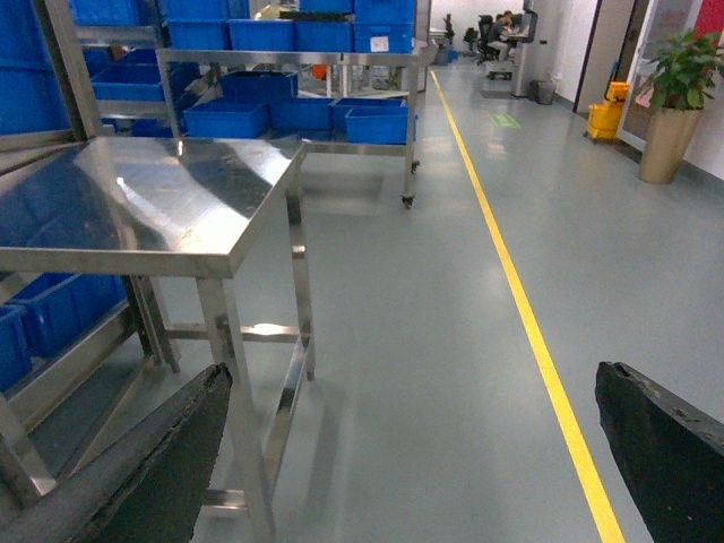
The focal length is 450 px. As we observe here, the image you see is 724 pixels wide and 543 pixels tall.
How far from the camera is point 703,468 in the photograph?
74 mm

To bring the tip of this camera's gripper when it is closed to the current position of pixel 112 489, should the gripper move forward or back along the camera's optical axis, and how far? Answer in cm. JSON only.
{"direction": "back", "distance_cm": 3.8}

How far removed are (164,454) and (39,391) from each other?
1.31 metres

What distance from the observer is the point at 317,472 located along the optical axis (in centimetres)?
122.6

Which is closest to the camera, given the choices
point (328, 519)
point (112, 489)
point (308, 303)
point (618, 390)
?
point (112, 489)

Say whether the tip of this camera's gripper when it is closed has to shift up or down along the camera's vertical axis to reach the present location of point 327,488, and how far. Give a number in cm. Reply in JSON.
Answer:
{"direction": "down", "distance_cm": 52.0}

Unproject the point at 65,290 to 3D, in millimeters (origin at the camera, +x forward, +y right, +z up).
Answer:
(1231, -827, -27)

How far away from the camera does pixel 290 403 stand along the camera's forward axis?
119.0cm

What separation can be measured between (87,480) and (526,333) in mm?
1847

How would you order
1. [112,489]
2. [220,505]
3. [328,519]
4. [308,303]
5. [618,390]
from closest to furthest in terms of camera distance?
[112,489]
[618,390]
[220,505]
[328,519]
[308,303]

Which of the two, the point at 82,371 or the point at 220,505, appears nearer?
the point at 220,505

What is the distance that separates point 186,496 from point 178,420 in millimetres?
14

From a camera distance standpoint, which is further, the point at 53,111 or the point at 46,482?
the point at 53,111

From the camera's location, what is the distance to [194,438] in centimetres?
8.1

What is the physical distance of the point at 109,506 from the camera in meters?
0.06

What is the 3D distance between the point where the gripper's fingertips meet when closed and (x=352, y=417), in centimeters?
135.4

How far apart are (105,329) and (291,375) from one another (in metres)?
0.57

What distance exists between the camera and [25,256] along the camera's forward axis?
24.67 inches

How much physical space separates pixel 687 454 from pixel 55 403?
4.636 feet

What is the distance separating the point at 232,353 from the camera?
704 mm

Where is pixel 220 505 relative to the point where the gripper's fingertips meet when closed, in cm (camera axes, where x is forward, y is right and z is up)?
(84.0, -31.9, -44.4)

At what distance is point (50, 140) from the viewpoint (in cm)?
107.4

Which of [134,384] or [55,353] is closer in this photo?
[55,353]

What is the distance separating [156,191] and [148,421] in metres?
0.85

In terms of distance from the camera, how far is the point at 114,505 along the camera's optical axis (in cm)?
6.1

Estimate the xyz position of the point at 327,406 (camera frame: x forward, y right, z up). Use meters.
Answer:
(1.435, -0.133, -0.398)

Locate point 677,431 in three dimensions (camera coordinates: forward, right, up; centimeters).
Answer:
(7.9, 5.4, -2.6)
